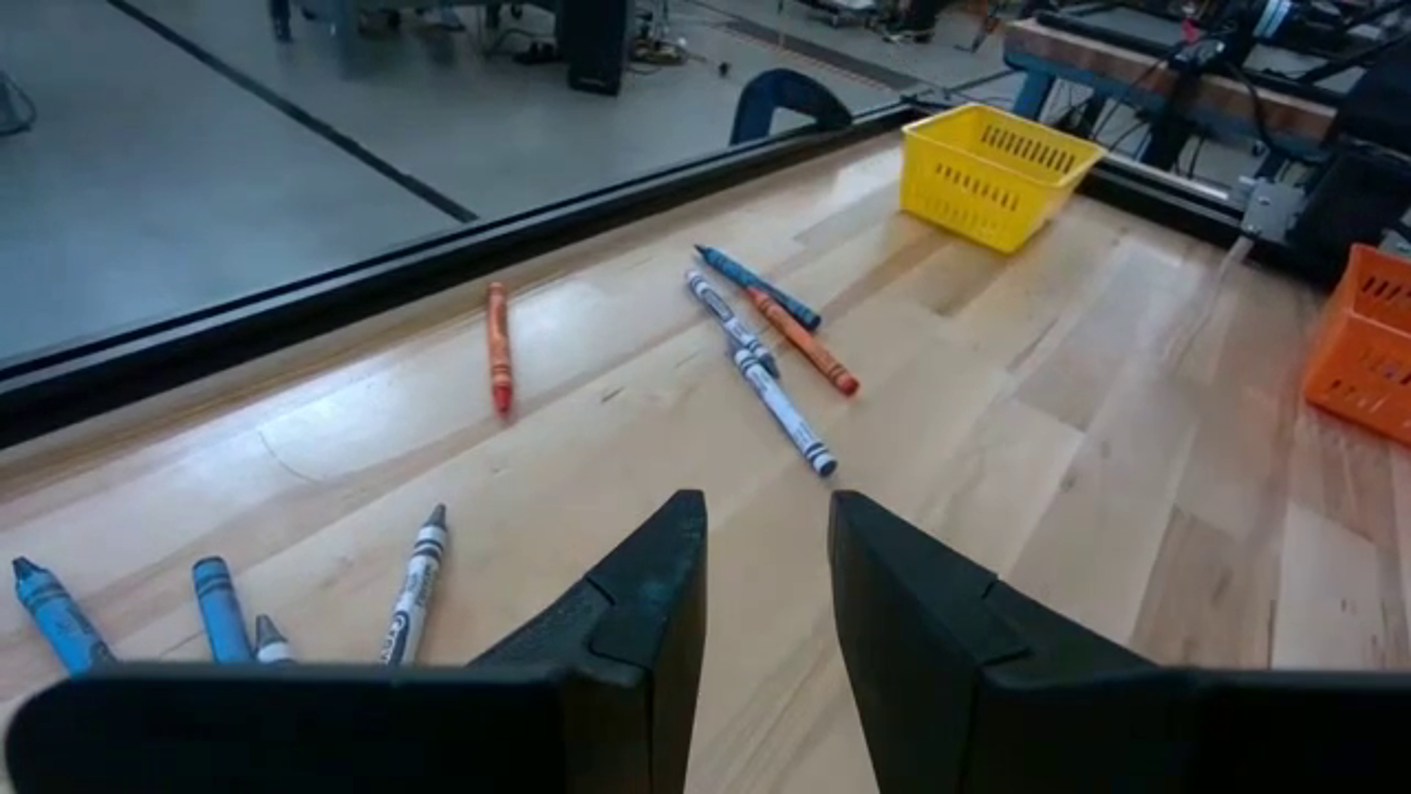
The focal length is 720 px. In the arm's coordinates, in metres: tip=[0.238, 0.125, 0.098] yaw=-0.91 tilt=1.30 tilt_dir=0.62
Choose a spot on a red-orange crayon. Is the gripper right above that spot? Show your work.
Red-orange crayon: pixel (766, 305)
Where the gripper would land: below the image
Offset right in the image: about 0.033 m
Offset up in the image: about 0.256 m
Image right, in the arm's axes = (cos(yaw), sin(yaw)) = (cos(-0.91), sin(-0.91)) = (0.614, -0.790)
Image up, in the arm's axes = (-sin(yaw), cos(yaw)) = (0.790, 0.614)
Move = offset right * image right + offset up * image up = 0.033 * (0.614, -0.790) + 0.256 * (0.790, 0.614) = (0.223, 0.131) m
Target = tip + move = (0.238, 0.125) + (0.223, 0.131) = (0.461, 0.256) m
Distance to move = sqrt(0.223^2 + 0.131^2) = 0.259 m
Lined up (within 0.02 m)? 0.259 >= 0.02, so no
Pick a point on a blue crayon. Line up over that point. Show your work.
Blue crayon: pixel (717, 261)
Where the gripper would land: below the image
Offset right in the image: about 0.007 m
Offset up in the image: about 0.296 m
Image right, in the arm's axes = (cos(yaw), sin(yaw)) = (cos(-0.91), sin(-0.91)) = (0.614, -0.790)
Image up, in the arm's axes = (-sin(yaw), cos(yaw)) = (0.790, 0.614)
Move = offset right * image right + offset up * image up = 0.007 * (0.614, -0.790) + 0.296 * (0.790, 0.614) = (0.238, 0.176) m
Target = tip + move = (0.238, 0.125) + (0.238, 0.176) = (0.476, 0.301) m
Distance to move = sqrt(0.238^2 + 0.176^2) = 0.296 m
Lined up before moving (within 0.02 m)? 0.296 >= 0.02, so no
